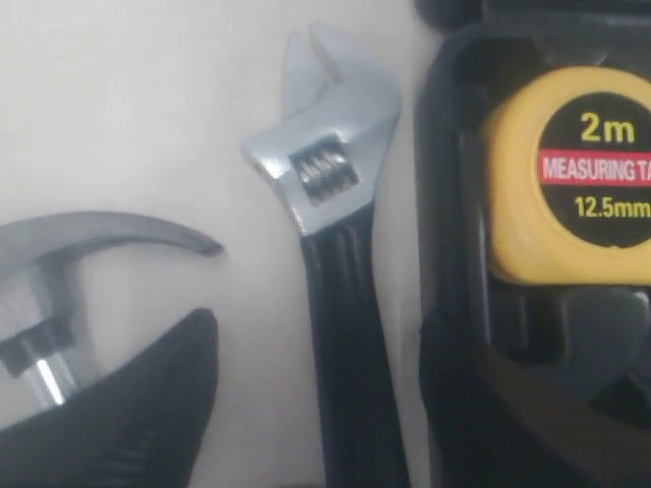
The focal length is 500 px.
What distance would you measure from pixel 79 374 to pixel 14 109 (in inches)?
3.10

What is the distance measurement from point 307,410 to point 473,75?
108 mm

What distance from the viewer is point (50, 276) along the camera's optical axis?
0.417 ft

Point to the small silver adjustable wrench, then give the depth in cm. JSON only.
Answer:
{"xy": [341, 255], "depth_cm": 14.6}

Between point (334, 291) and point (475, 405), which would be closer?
point (475, 405)

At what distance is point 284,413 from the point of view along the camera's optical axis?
14.7 centimetres

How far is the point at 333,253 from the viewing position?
146 mm

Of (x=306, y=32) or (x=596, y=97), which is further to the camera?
(x=306, y=32)

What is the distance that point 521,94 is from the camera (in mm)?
133

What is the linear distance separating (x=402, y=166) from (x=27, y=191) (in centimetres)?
10.9

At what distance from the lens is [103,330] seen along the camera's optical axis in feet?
0.455

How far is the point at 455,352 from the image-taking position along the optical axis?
9.6 centimetres

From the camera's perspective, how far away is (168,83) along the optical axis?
0.503 ft

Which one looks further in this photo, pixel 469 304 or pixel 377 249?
pixel 377 249

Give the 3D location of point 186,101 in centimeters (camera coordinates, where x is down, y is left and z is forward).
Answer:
(-3.7, 4.2, 15.3)

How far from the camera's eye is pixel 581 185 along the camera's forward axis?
0.130m

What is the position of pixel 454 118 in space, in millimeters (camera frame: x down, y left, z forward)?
(-27, -35, 134)

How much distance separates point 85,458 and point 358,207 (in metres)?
0.105
